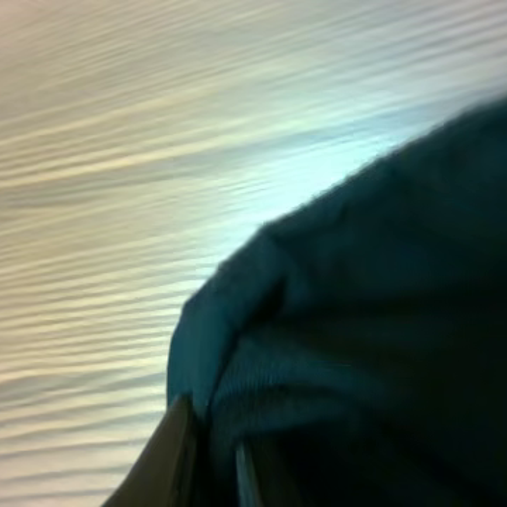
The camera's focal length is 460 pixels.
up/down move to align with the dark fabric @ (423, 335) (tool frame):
3 cm down
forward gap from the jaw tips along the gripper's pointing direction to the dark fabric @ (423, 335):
7 cm
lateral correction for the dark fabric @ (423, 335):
right
